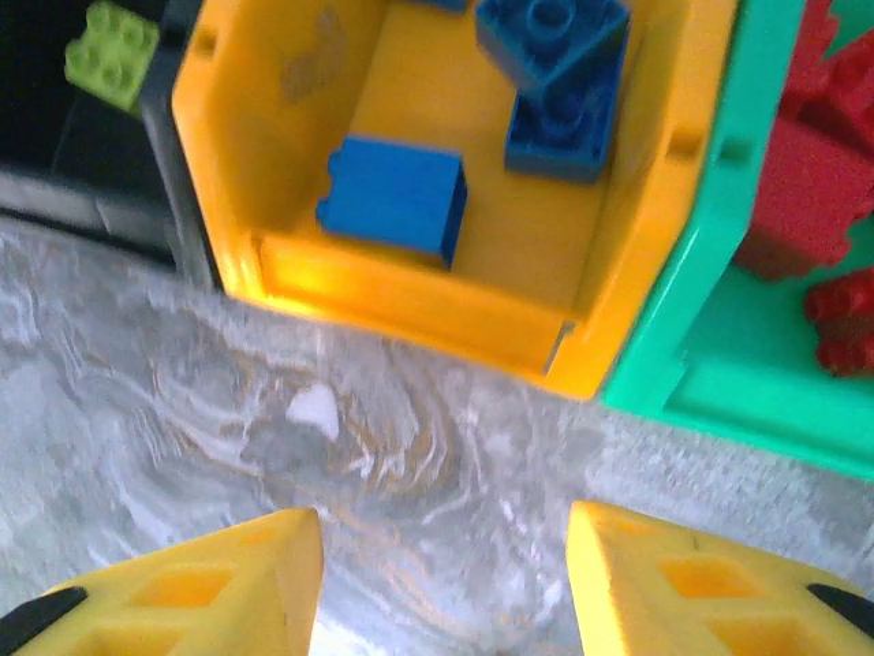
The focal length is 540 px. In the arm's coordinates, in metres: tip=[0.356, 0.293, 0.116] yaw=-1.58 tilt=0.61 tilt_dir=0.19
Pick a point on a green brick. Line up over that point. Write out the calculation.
Green brick: at (107, 62)
Where the gripper would land: (483, 471)
Offset right in the picture ≈ -0.132 m
Offset up in the picture ≈ 0.153 m
Picture right, in the arm's axes = (cos(yaw), sin(yaw)) = (cos(-1.58), sin(-1.58)) = (-0.009, -1.000)
Picture up, in the arm's axes = (-sin(yaw), cos(yaw)) = (1.000, -0.009)
Move = offset right × picture right + offset up × picture up = -0.132 × (-0.009, -1.000) + 0.153 × (1.000, -0.009) = (0.154, 0.131) m
Goal = tip + move = (0.356, 0.293) + (0.154, 0.131) = (0.510, 0.424) m
Length of the move = √(0.154² + 0.131²) = 0.202 m
Lined up before moving (within 0.02 m)? 0.202 ≥ 0.02, so no
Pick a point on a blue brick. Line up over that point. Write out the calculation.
Blue brick: at (399, 194)
Where the gripper would land: (483, 471)
Offset right in the picture ≈ -0.019 m
Offset up in the picture ≈ 0.086 m
Picture right, in the arm's axes = (cos(yaw), sin(yaw)) = (cos(-1.58), sin(-1.58)) = (-0.009, -1.000)
Picture up, in the arm's axes = (-sin(yaw), cos(yaw)) = (1.000, -0.009)
Move = offset right × picture right + offset up × picture up = -0.019 × (-0.009, -1.000) + 0.086 × (1.000, -0.009) = (0.086, 0.018) m
Goal = tip + move = (0.356, 0.293) + (0.086, 0.018) = (0.442, 0.311) m
Length of the move = √(0.086² + 0.018²) = 0.088 m
Lined up before moving (within 0.02 m)? 0.088 ≥ 0.02, so no
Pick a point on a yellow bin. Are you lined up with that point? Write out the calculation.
Yellow bin: at (556, 265)
Where the gripper would land: (483, 471)
Offset right in the picture ≈ 0.029 m
Offset up in the picture ≈ 0.070 m
Picture right, in the arm's axes = (cos(yaw), sin(yaw)) = (cos(-1.58), sin(-1.58)) = (-0.009, -1.000)
Picture up, in the arm's axes = (-sin(yaw), cos(yaw)) = (1.000, -0.009)
Move = offset right × picture right + offset up × picture up = 0.029 × (-0.009, -1.000) + 0.070 × (1.000, -0.009) = (0.070, -0.030) m
Goal = tip + move = (0.356, 0.293) + (0.070, -0.030) = (0.426, 0.263) m
Length of the move = √(0.070² + (-0.030)²) = 0.076 m
Lined up (within 0.02 m)? 0.076 ≥ 0.02, so no
